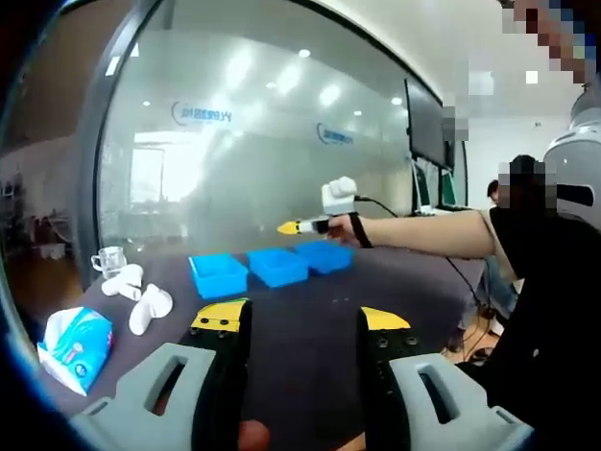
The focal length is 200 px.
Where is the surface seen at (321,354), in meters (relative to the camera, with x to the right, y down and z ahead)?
(0.029, 0.189, 0.254)

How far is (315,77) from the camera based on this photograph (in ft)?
2.719

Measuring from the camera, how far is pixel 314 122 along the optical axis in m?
0.862

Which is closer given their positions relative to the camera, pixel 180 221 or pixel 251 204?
pixel 180 221

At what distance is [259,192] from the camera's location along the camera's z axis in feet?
2.552

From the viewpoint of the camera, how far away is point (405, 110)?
124.2 centimetres

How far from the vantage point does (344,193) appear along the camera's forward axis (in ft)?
1.348

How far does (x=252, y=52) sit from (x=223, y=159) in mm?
548

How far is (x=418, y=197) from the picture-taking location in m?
0.832

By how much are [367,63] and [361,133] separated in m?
0.595

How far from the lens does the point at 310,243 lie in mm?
696

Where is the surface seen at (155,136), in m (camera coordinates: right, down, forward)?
(-0.527, -0.314, 0.543)

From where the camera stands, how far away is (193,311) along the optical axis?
349 millimetres

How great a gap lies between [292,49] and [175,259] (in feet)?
3.594

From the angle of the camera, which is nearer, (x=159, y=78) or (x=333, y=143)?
(x=159, y=78)

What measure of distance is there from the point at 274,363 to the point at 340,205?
32.2 centimetres

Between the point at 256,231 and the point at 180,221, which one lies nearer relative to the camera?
the point at 180,221

